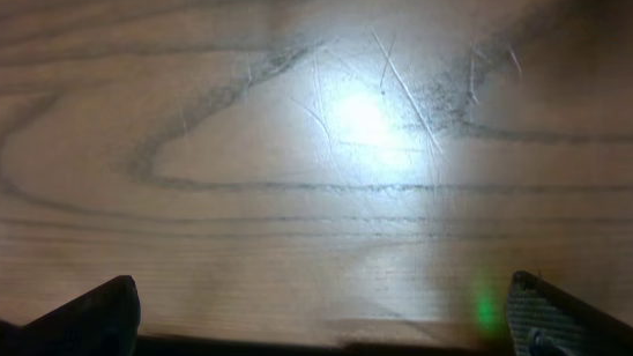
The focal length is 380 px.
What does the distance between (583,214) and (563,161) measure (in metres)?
0.03

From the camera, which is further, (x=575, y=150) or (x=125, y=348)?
(x=575, y=150)

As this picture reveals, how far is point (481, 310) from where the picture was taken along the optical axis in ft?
0.64

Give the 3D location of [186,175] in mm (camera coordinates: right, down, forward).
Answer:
(-60, -1, 172)

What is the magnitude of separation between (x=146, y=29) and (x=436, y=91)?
0.10 m

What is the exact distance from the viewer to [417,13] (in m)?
0.11

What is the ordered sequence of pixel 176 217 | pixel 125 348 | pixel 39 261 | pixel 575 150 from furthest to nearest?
pixel 39 261, pixel 176 217, pixel 575 150, pixel 125 348

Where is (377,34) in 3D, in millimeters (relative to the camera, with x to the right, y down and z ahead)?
(19, -45, 116)

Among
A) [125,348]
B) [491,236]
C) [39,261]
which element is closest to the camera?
[125,348]

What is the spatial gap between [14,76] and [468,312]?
0.24 metres

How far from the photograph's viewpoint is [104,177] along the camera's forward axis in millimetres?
185

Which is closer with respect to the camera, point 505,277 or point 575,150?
point 575,150

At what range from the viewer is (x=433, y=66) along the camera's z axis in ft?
0.39

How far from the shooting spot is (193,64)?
0.445 feet

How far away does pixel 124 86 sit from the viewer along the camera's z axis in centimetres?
14.8

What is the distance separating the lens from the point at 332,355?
254 millimetres

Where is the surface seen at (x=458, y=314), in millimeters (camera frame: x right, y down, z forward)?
(75, 73, 200)

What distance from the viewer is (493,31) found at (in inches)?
4.30

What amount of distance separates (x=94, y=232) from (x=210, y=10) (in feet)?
0.53

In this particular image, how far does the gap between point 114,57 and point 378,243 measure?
5.31 inches

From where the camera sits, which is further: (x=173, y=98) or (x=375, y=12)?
(x=173, y=98)

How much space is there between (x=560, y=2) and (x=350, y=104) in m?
0.07

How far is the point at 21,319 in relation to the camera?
320 millimetres
